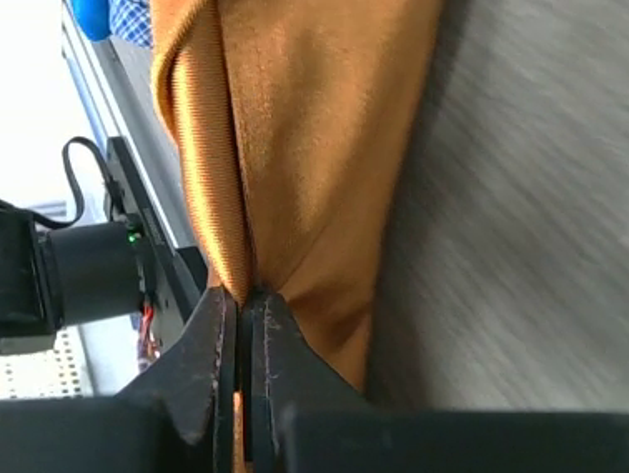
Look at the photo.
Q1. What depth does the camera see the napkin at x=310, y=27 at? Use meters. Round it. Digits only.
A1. 0.13

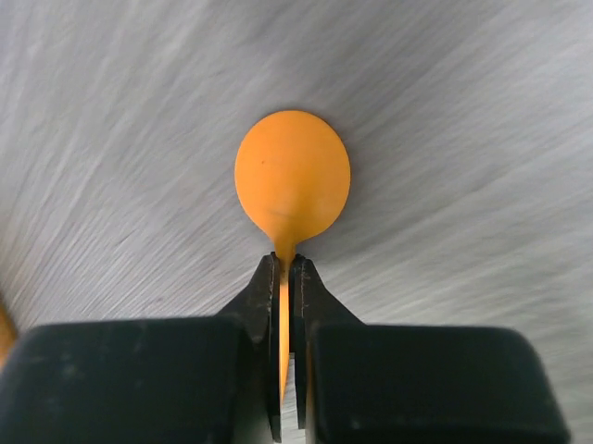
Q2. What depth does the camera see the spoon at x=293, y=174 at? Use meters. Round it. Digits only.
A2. 0.13

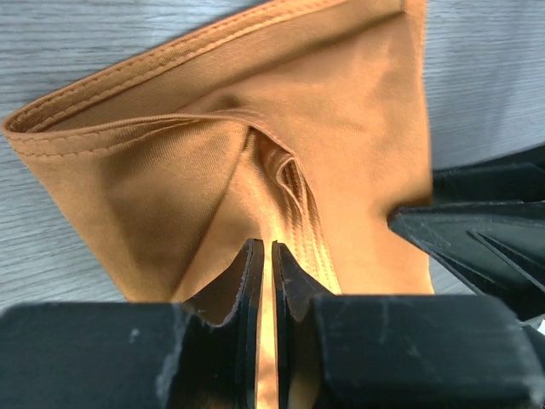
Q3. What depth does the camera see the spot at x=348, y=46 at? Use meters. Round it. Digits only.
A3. 0.14

